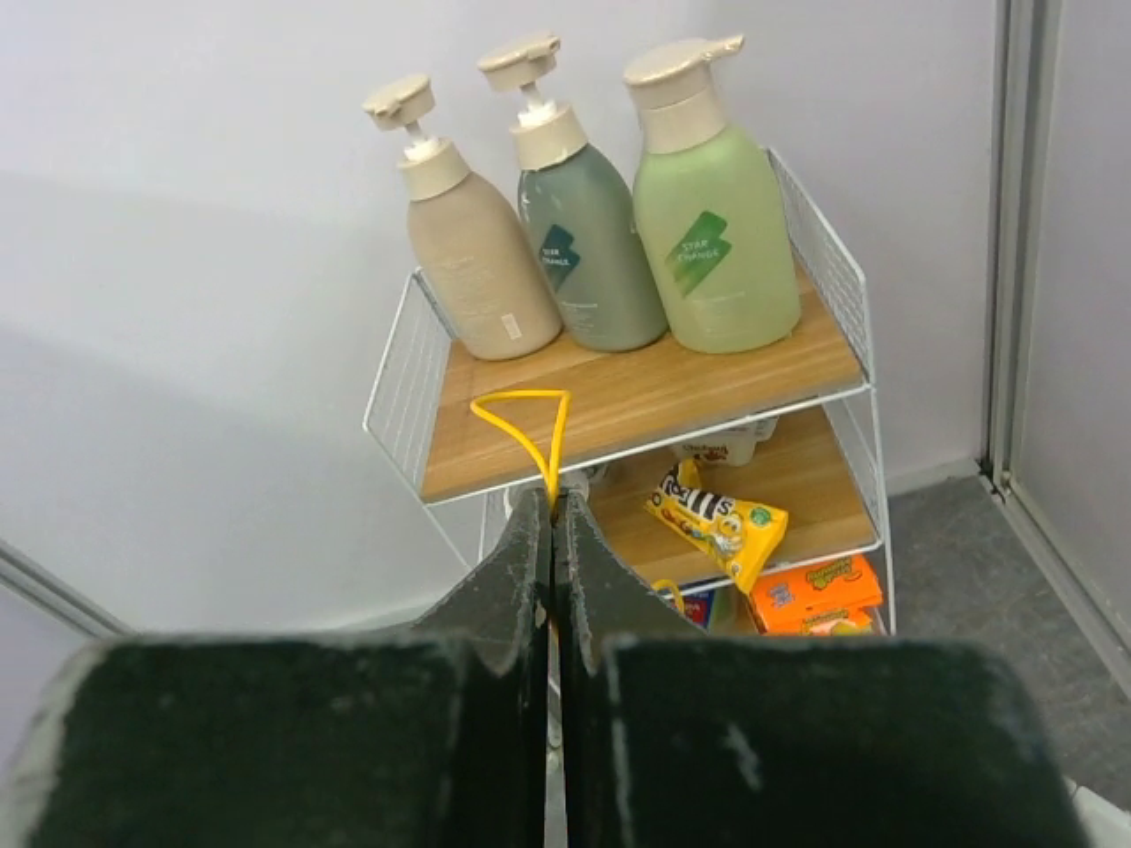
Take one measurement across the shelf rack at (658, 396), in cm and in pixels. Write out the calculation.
Real size ≈ 31.2 cm
Edge pixels: (371, 433), (876, 387)
Size in the image = √((876 − 371)² + (433 − 387)²) = 507 px
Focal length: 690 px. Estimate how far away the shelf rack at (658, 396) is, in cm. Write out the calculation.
Depth = focal length × real size ÷ size in the image = 690 × 31.2 ÷ 507 = 42.5 cm
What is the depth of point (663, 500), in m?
0.561
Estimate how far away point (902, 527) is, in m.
0.779
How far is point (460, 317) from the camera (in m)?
0.527
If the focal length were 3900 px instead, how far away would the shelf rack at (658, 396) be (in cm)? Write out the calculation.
Depth = focal length × real size ÷ size in the image = 3900 × 31.2 ÷ 507 = 240.0 cm
